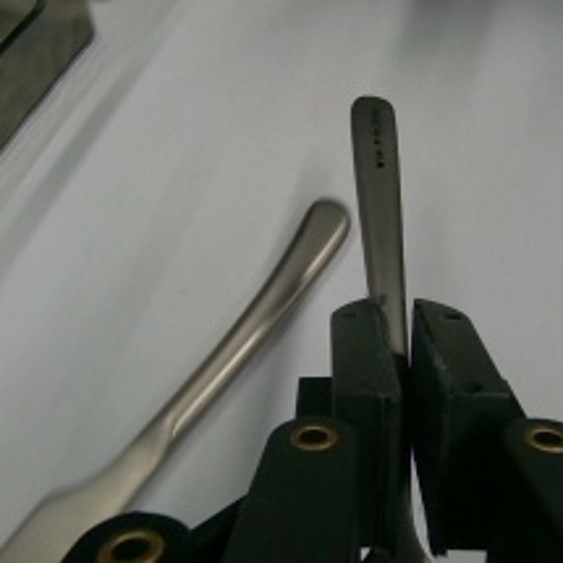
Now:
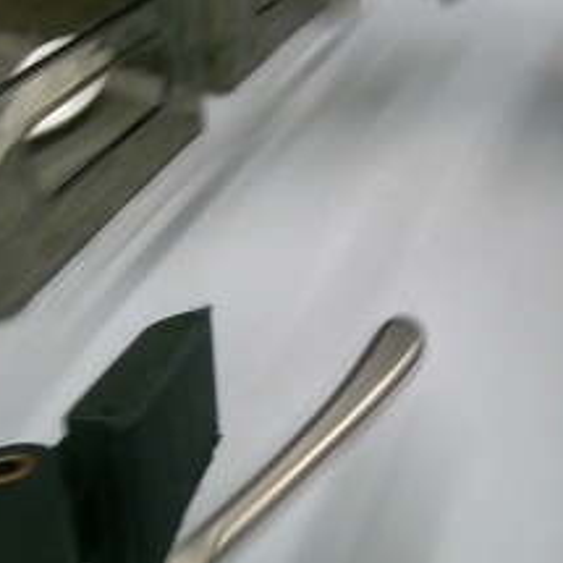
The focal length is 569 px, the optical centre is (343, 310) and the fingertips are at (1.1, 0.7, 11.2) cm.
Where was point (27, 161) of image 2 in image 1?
out of view
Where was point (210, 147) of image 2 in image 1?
[105, 55]
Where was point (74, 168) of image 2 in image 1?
out of view
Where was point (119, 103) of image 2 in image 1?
out of view
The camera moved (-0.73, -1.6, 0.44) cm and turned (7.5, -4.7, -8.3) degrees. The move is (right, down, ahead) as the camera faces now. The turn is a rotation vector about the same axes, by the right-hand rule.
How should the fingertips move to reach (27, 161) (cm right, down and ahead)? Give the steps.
Match in image 1: out of view, so can't triangulate
Estimated depth: about 18.6 cm
Right of the camera = (x - centre x) * depth / focal length = (27 - 343) * 18.6 / 569 = -10.3 cm
Down from the camera = (y - centre y) * depth / focal length = (161 - 310) * 18.6 / 569 = -4.9 cm
Offset = (right, down, depth) - fingertips = (-10.3, -4.9, 18.6) - (1.1, 0.7, 11.2) = (-11.4, -5.6, 7.4) cm
Between the fingers? no
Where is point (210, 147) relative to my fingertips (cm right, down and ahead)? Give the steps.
Match in image 1: (105, 55)
Lens distortion: small, but the parallax is too slight for a reliable depth
Estimated depth: about 28.3 cm
Right of the camera = (x - centre x) * depth / focal length = (210 - 343) * 28.3 / 569 = -6.6 cm
Down from the camera = (y - centre y) * depth / focal length = (147 - 310) * 28.3 / 569 = -8.1 cm
Offset = (right, down, depth) - fingertips = (-6.6, -8.1, 28.3) - (1.1, 0.7, 11.2) = (-7.7, -8.8, 17.1) cm
Between the fingers? no
